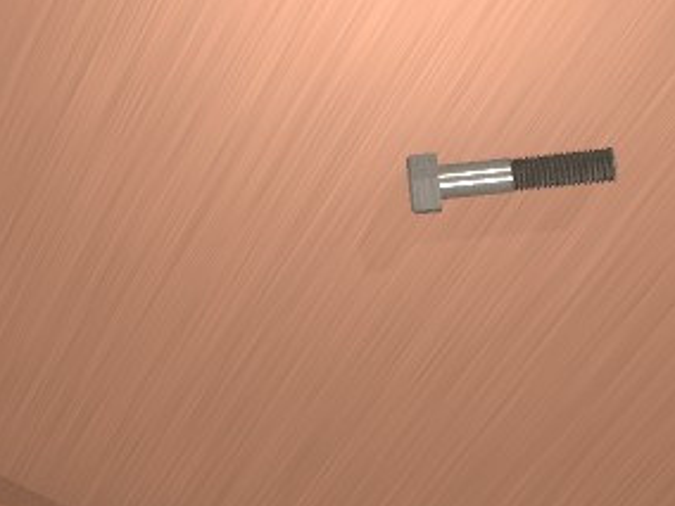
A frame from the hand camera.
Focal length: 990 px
viewer distance to the bolt at (502, 176): 6.4 inches
point (203, 67) distance from lens: 6.5 inches
point (645, 257) camera range: 6.9 inches
